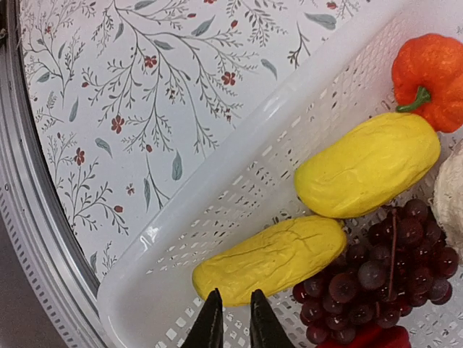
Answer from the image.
[INFO] fingers to the white basket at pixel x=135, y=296 forward along the tool axis: 0.8 inches
[INFO] the white basket left/right of gripper: Left
[INFO] range to the red pepper at pixel x=372, y=336 from gripper tips: 5.8 inches
